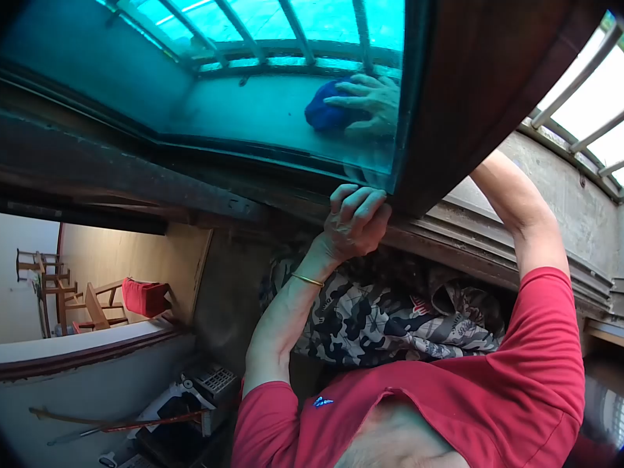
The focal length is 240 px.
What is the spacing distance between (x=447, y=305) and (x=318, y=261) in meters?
0.25

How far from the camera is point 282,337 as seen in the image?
347 mm

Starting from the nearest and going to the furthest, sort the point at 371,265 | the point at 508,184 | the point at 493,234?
the point at 508,184 < the point at 493,234 < the point at 371,265

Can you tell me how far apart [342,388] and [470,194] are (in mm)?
355

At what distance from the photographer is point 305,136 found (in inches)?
14.92

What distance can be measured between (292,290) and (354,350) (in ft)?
0.68

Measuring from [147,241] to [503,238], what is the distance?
7.068 feet

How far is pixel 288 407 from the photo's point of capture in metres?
0.25

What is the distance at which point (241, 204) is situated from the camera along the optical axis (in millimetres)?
346

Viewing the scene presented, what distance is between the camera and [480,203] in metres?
0.31

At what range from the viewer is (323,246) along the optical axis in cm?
38.1

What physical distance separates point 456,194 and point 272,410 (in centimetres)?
40.2

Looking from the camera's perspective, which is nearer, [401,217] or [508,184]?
[508,184]

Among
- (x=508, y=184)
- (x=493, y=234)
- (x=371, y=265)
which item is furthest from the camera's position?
(x=371, y=265)

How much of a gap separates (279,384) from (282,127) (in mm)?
419

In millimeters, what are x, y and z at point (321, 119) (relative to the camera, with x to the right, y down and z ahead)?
(15, -186, 360)

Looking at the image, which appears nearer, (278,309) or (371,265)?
(278,309)

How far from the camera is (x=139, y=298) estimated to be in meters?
1.30

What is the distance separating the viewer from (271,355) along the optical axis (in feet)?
1.08

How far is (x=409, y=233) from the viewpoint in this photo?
0.34 metres

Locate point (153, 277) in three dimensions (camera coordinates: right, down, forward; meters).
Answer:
(-1.312, 0.353, 1.656)

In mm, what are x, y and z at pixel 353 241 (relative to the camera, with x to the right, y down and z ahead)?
(55, 10, 317)
